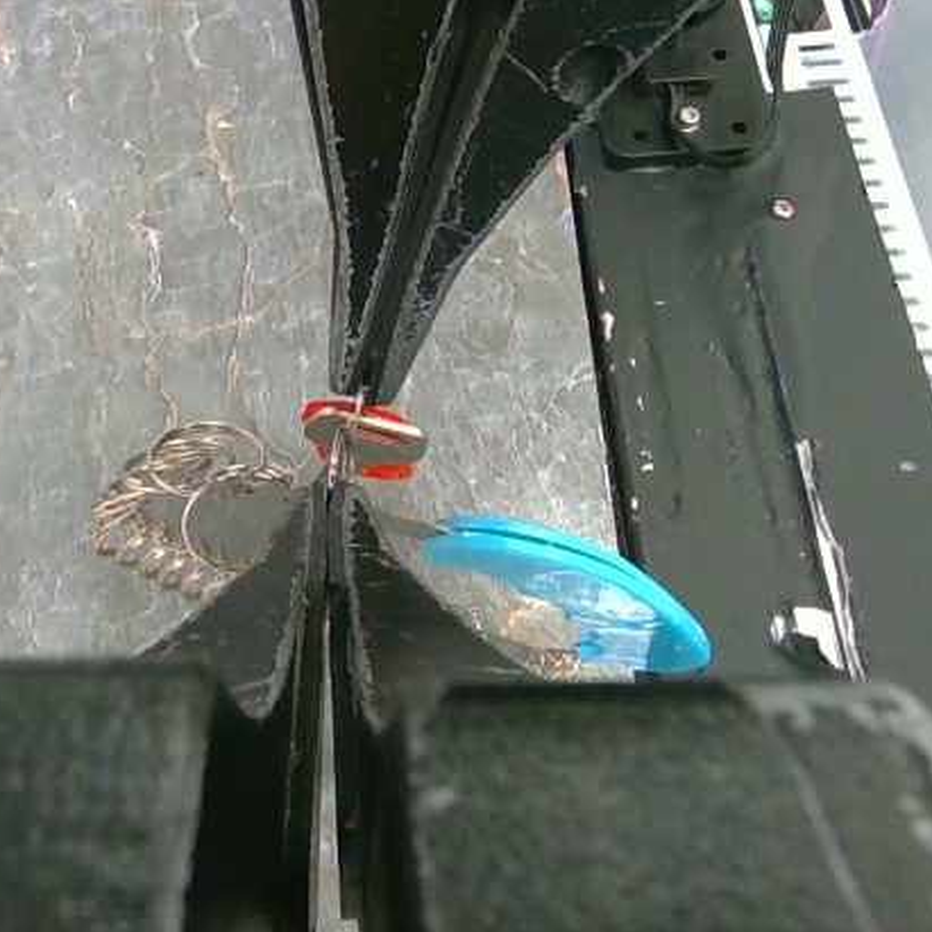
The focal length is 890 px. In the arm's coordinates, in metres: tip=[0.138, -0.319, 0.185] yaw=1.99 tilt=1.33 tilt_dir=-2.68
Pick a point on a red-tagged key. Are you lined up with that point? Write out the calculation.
Red-tagged key: pixel (361, 434)
Spot straight below the gripper: (406, 664)
Offset right in the image ≈ 0.006 m (measured parallel to the ground, though from here the point appears left of the landing spot)
Offset up in the image ≈ 0.013 m
Image right, in the arm's axes = (cos(yaw), sin(yaw)) = (cos(1.99), sin(1.99)) = (-0.407, 0.913)
Image up, in the arm's axes = (-sin(yaw), cos(yaw)) = (-0.913, -0.407)
Move = offset right × image right + offset up × image up = 0.006 × (-0.407, 0.913) + 0.013 × (-0.913, -0.407) = (-0.014, 0.000) m
New position = tip + move = (0.138, -0.319) + (-0.014, 0.000) = (0.124, -0.319) m
Distance to move = √((-0.014)² + 0.000²) = 0.014 m
Lined up (within 0.02 m)? 0.014 < 0.02, so yes
